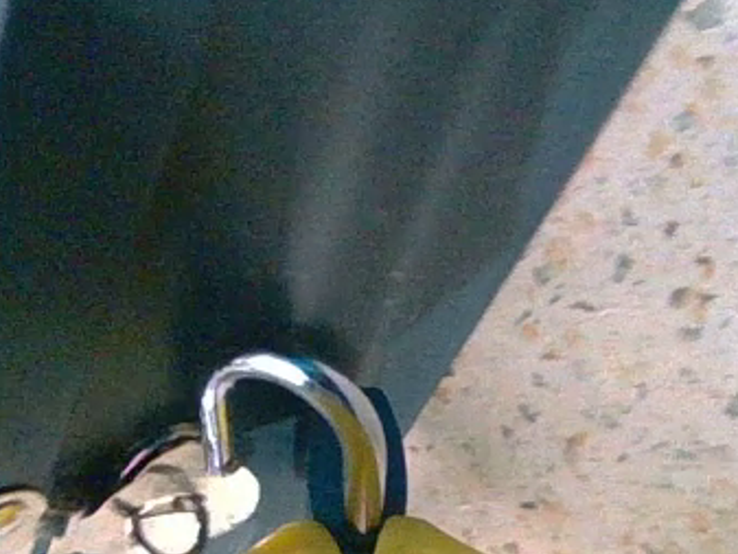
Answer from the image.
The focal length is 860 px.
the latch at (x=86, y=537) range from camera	3.5 in
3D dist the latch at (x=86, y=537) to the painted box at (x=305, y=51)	2.2 in
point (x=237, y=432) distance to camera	3.7 in
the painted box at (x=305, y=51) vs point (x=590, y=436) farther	point (x=590, y=436)
